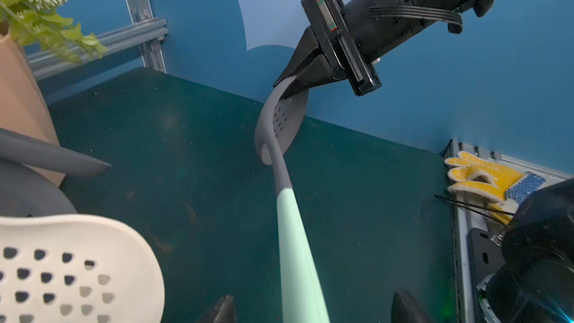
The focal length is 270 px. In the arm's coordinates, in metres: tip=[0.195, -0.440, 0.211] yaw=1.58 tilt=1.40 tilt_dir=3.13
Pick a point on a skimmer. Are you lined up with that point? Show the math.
Skimmer: pixel (284, 122)
Spot straight below the gripper: (312, 297)
Error right in the picture ≈ -0.023 m
Error up in the picture ≈ 0.197 m
Picture right, in the arm's axes = (cos(yaw), sin(yaw)) = (cos(1.58), sin(1.58)) = (-0.009, 1.000)
Picture up, in the arm's axes = (-sin(yaw), cos(yaw)) = (-1.000, -0.009)
Move = error right * picture right + error up * picture up = -0.023 * (-0.009, 1.000) + 0.197 * (-1.000, -0.009) = (-0.197, -0.025) m
Goal = tip + move = (0.195, -0.440) + (-0.197, -0.025) = (-0.002, -0.465) m
Distance to move = sqrt((-0.197)^2 + (-0.025)^2) = 0.199 m
Lined up (within 0.02 m)? 0.199 >= 0.02, so no
